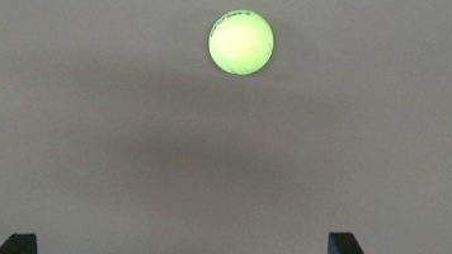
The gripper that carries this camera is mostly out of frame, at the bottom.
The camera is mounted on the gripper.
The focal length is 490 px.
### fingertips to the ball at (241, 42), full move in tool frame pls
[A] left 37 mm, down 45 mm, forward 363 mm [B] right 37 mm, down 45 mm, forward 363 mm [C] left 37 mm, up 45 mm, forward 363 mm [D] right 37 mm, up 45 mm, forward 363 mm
D

